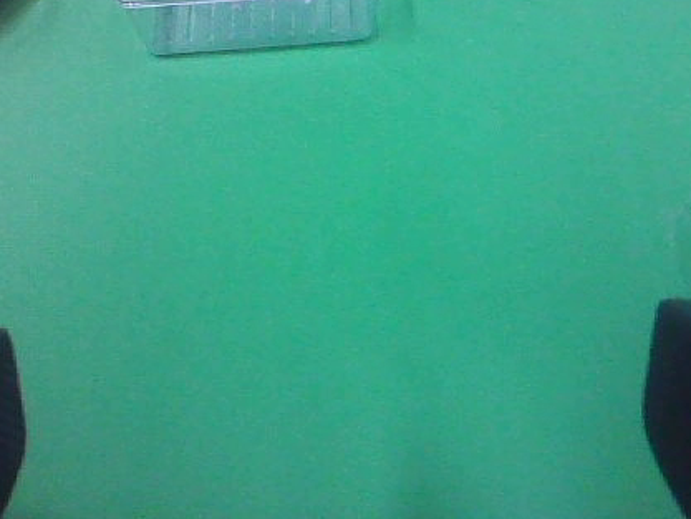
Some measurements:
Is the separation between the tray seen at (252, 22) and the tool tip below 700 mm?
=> Yes.
